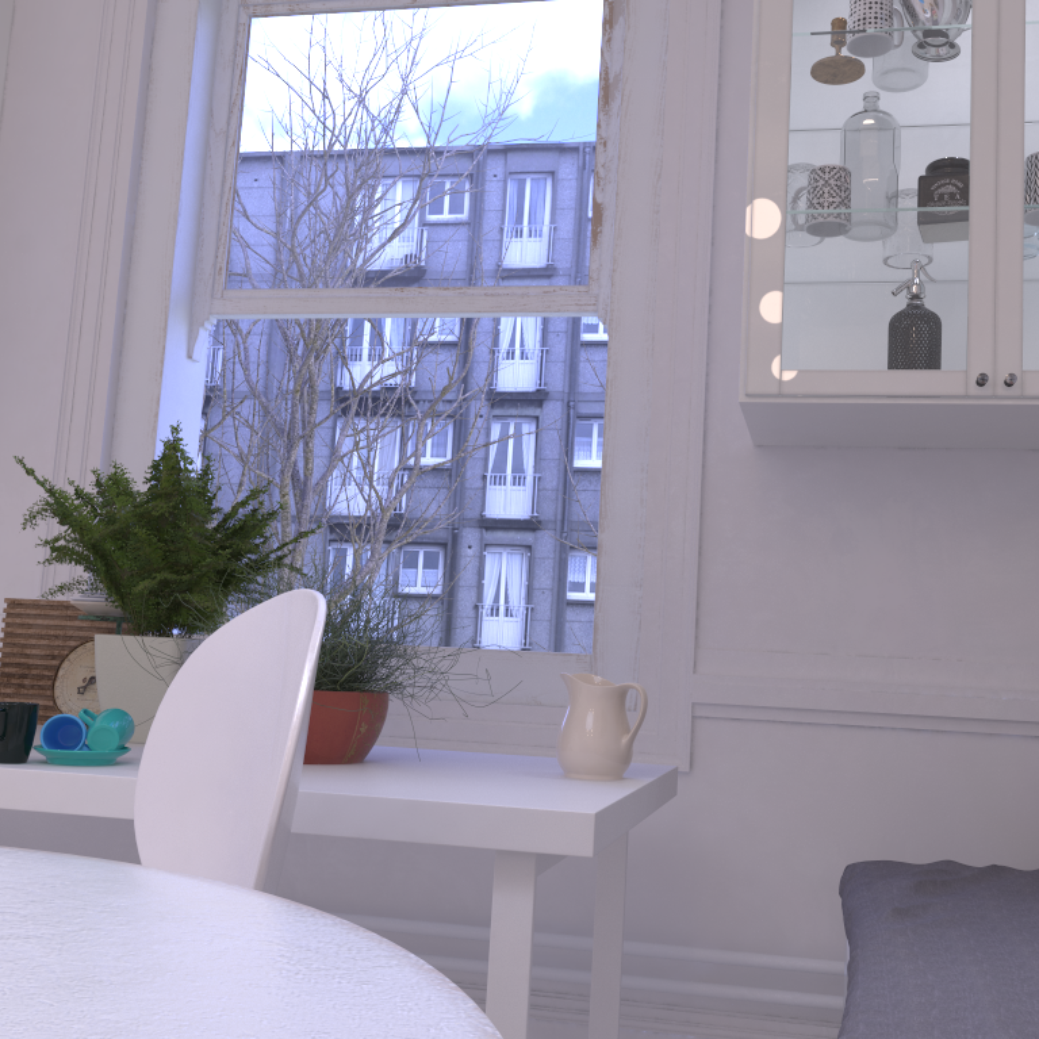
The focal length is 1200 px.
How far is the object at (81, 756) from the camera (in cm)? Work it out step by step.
Opposite edges: (34, 749), (129, 749)
Real size: about 12.7 cm
Apparent size = 129 - 34 = 95 px
Depth = focal length * real size / apparent size = 1200 * 12.7 / 95 = 160.4 cm
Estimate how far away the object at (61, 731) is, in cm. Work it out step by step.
Opposite edges: (40, 732), (87, 732)
Real size: about 6.3 cm
Apparent size = 87 - 40 = 47 px
Depth = focal length * real size / apparent size = 1200 * 6.3 / 47 = 160.9 cm
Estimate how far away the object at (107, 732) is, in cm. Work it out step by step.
Opposite edges: (88, 729), (134, 729)
Real size: about 6.2 cm
Apparent size = 134 - 88 = 46 px
Depth = focal length * real size / apparent size = 1200 * 6.2 / 46 = 161.7 cm
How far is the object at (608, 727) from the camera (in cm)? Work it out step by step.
Opposite edges: (592, 674), (592, 780)
Real size: about 15.8 cm
Apparent size = 780 - 674 = 106 px
Depth = focal length * real size / apparent size = 1200 * 15.8 / 106 = 178.9 cm
